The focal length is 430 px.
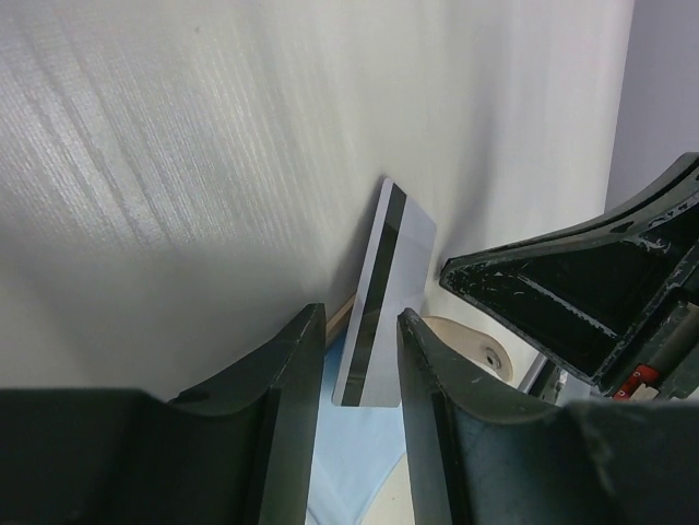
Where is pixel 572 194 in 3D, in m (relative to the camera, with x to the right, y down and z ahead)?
(0.190, -0.060, 0.370)

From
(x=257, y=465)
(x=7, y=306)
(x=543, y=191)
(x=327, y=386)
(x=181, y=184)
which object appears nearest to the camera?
(x=257, y=465)

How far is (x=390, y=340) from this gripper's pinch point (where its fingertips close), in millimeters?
38

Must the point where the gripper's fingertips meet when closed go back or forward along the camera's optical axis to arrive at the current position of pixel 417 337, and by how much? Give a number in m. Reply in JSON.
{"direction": "back", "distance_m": 0.037}

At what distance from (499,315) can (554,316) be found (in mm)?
23

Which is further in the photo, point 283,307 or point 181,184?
point 283,307

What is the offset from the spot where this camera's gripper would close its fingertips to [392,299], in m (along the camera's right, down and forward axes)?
(0.015, -0.004, 0.029)

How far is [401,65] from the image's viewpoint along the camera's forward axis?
153 millimetres

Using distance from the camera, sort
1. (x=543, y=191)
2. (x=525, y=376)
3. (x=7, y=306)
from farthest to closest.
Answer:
(x=525, y=376) → (x=543, y=191) → (x=7, y=306)

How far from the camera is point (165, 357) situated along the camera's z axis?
109 millimetres

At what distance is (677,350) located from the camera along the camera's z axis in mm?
159

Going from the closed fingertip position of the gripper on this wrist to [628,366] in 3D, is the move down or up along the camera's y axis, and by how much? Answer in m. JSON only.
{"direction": "down", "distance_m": 0.022}

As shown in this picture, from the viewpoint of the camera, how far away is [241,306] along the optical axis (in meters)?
0.124

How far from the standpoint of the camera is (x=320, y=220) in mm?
141

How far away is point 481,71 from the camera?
0.198 m

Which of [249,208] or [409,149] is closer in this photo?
[249,208]

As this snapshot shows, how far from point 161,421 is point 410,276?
0.510 feet

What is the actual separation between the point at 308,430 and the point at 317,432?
0.056 m

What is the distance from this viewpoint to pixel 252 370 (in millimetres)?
88

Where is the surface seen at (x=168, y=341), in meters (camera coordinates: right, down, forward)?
(-0.048, 0.020, 0.109)

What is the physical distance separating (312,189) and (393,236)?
0.152 feet

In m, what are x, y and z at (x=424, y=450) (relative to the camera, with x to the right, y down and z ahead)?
(0.012, 0.034, 0.076)

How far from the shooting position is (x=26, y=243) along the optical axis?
81 millimetres

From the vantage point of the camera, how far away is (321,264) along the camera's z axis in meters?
0.146

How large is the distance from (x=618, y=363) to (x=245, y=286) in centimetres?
15.1

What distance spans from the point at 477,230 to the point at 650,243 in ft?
0.283

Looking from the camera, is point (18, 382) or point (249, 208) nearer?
point (18, 382)
